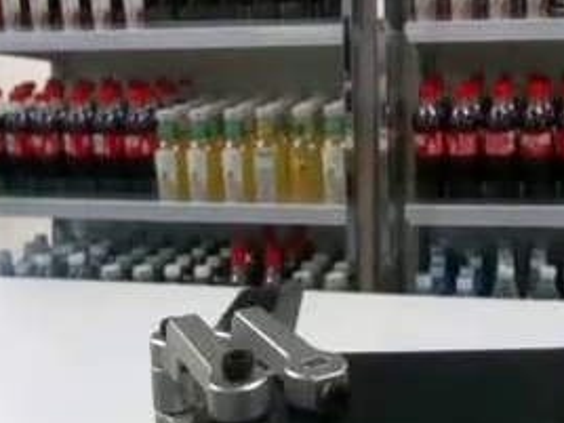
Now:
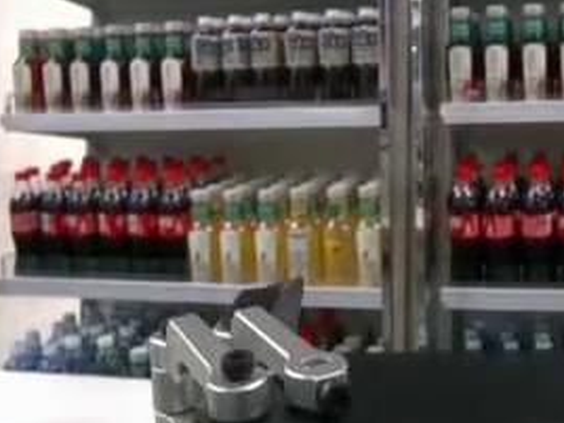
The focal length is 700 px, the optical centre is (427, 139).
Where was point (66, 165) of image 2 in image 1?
[29, 85]
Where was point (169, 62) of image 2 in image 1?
out of view
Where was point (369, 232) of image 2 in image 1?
[334, 150]
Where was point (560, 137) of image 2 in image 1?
[525, 56]
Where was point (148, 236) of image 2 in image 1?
[114, 156]
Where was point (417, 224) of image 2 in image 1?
[381, 143]
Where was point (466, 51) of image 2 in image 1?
out of view
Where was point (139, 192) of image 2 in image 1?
[104, 112]
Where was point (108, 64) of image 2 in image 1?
out of view
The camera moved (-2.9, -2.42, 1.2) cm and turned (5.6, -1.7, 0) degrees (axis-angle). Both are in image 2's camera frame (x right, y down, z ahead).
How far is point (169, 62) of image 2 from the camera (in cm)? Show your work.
Match in image 1: out of view, so can't triangulate
Depth: about 146.4 cm
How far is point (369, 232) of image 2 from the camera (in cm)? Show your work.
Match in image 1: (334, 150)
Lens distortion: small
Corrected for the turn = (334, 150) rotated by (-5.6, 1.7, 0) degrees = (355, 219)
Disparity in x = 355 - 369 = -14 px
Pixels from centre = 355 - 427 = -72 px
Depth = (focal length * move right - pixels from centre * move ahead) / disparity = (700 * (-2.9) - (-72) * 1.2) / (-14) = (-2030 - (-86.4)) / (-14) = -1943.6 / (-14) = 138.8 cm
